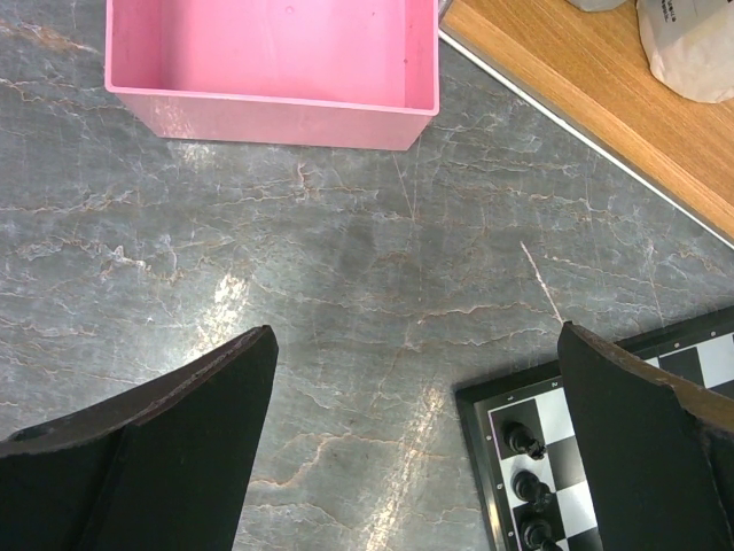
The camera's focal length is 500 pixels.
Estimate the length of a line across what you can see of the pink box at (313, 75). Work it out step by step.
Actual span ~ 15.1 cm
Edges: (106, 75), (437, 75)
Span in the image = 437 - 106 = 331 px
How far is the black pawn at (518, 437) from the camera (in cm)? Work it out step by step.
Actual span ~ 2.7 cm
Edges: (504, 431), (545, 449)
Span in the image = sqrt((545 - 504)**2 + (449 - 431)**2) = 45 px
Distance = focal length * actual span / span in the image = 500 * 2.7 / 45 = 30.0 cm
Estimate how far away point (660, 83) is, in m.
0.349
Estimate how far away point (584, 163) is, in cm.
34.7
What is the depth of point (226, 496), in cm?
11.0
